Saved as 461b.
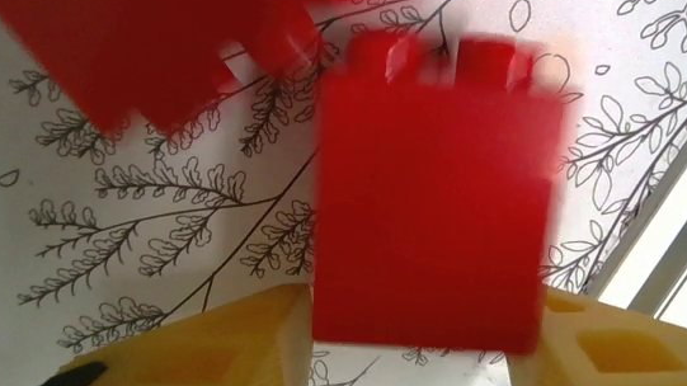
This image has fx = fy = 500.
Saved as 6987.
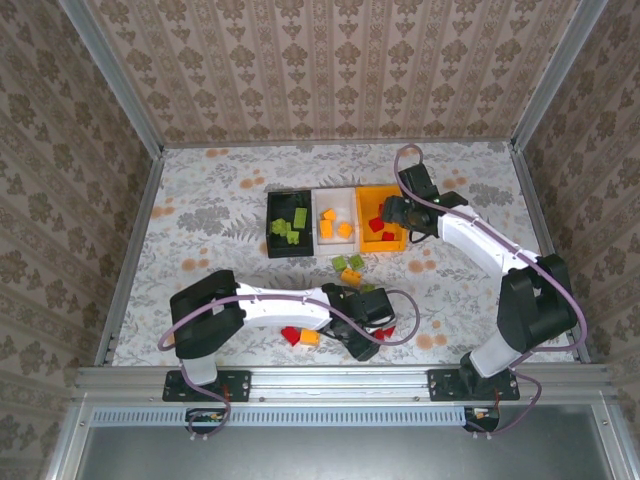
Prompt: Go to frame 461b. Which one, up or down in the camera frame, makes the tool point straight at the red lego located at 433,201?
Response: up

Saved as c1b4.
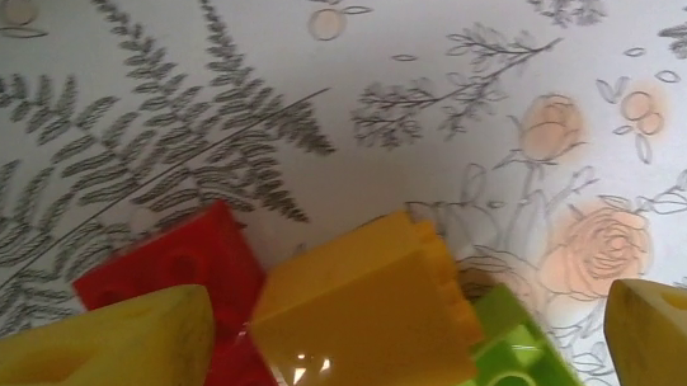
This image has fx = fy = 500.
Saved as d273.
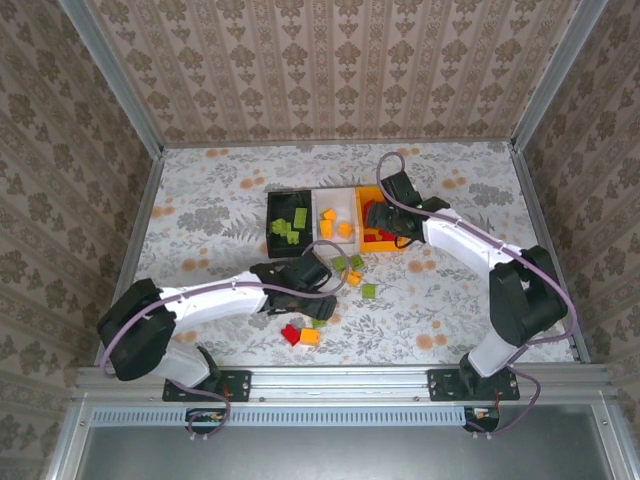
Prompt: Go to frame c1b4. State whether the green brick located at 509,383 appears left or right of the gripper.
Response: right

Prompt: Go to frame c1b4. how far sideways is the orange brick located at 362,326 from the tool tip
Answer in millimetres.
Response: left 9mm

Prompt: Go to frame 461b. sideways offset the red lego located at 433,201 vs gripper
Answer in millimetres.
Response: right 3mm

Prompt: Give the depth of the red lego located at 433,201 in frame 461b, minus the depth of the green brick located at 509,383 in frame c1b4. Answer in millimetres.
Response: -45mm

